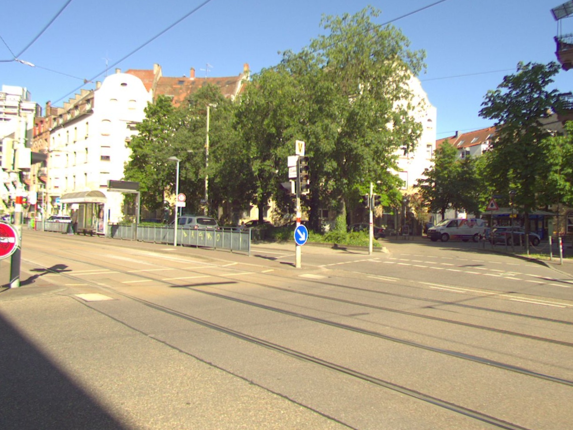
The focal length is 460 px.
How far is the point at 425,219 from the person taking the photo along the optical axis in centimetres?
5370

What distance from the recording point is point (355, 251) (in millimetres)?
23869

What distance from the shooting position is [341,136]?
927 inches

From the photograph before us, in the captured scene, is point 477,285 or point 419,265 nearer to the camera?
point 477,285

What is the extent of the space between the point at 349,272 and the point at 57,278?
821cm

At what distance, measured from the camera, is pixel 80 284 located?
1080 centimetres

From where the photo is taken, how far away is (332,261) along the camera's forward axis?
19736mm

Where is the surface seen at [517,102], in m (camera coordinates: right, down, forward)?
(14.08, -6.64, 27.77)

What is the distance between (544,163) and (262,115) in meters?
15.9

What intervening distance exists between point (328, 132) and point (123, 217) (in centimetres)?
4634

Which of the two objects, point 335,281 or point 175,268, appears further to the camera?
point 175,268

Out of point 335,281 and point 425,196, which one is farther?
point 425,196

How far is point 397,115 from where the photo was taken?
27300mm

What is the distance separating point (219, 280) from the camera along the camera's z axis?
11873 mm

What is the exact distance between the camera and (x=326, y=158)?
2530 cm

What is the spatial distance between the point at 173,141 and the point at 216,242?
22098 millimetres

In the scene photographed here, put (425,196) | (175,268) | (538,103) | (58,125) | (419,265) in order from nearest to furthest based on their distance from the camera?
1. (175,268)
2. (419,265)
3. (538,103)
4. (425,196)
5. (58,125)

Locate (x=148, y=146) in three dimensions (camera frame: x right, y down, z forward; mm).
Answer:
(-13816, -6696, 46101)

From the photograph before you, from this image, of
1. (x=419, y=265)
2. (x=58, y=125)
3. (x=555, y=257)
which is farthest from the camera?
(x=58, y=125)

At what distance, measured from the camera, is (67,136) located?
70.3 metres

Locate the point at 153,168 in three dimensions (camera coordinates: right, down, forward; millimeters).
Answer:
(-11962, -4058, 41243)

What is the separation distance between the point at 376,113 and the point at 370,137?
136 centimetres

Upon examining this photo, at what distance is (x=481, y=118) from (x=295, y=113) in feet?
43.3
